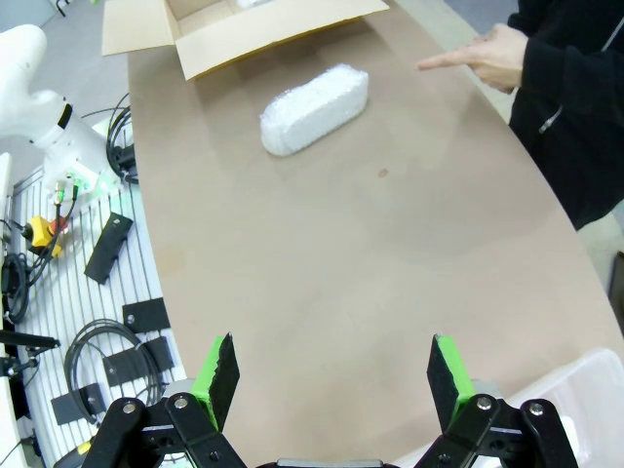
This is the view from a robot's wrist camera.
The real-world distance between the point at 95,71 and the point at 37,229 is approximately two hundred three centimetres.
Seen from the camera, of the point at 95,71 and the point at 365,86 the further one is the point at 95,71.
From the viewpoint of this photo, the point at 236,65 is sixty centimetres away.
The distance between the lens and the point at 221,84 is fifty-nine centimetres.
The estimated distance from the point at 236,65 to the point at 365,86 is twenty-eight centimetres.
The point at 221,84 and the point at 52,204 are fifty-four centimetres apart.
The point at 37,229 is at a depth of sixty-one centimetres.
